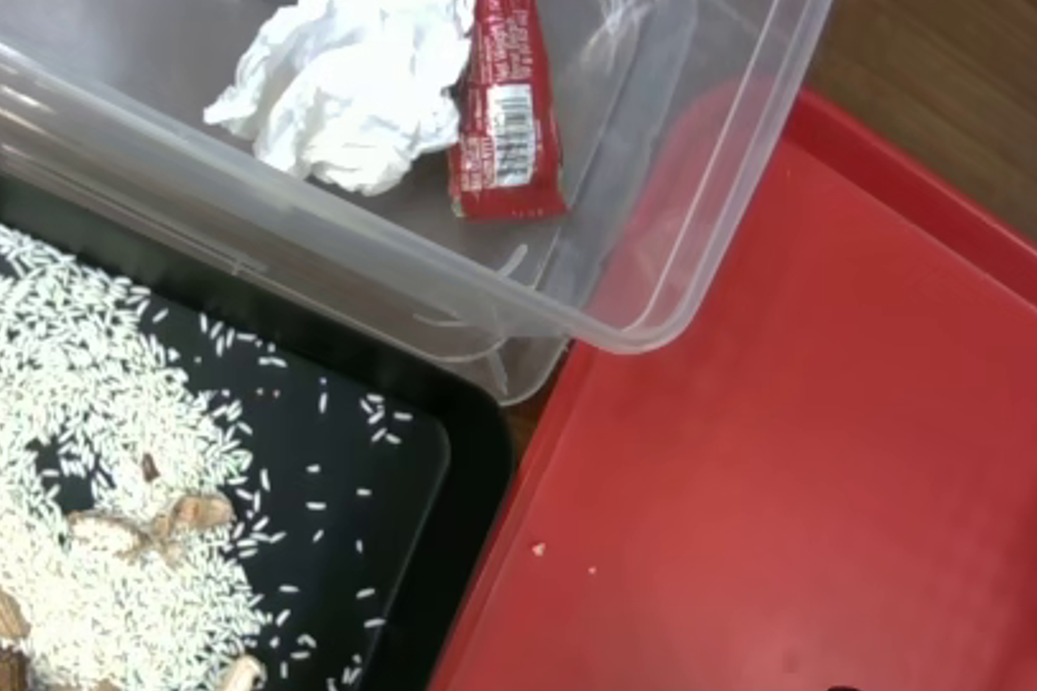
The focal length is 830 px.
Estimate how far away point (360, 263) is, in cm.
28.1
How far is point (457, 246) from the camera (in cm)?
29.8
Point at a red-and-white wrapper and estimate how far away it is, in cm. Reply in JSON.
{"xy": [508, 149], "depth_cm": 28.0}
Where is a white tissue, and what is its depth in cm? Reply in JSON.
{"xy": [350, 70], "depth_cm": 25.8}
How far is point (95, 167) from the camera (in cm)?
26.8
